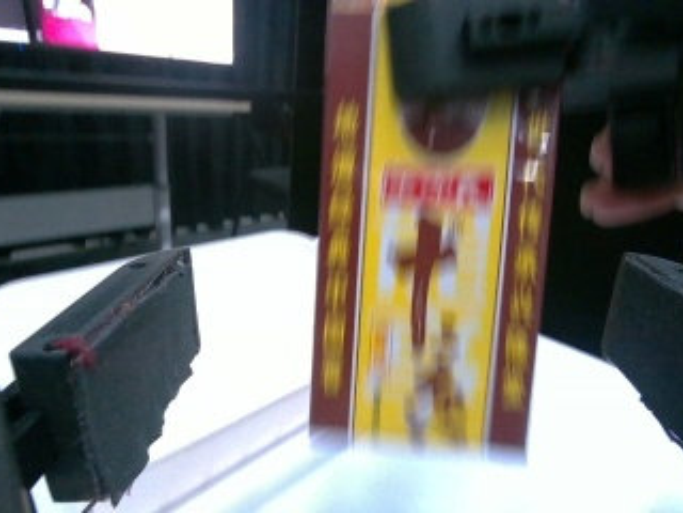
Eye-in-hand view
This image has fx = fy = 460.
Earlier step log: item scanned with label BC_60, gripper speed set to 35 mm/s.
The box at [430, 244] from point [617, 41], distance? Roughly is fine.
5 cm
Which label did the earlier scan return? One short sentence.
The earlier scan returned label BC_60.
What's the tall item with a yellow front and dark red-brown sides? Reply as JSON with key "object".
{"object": "box"}
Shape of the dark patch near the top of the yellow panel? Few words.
Rounded, like a circle
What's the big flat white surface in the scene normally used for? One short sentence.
It's a tabletop, normally used for putting things on.
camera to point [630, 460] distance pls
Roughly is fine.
32 cm
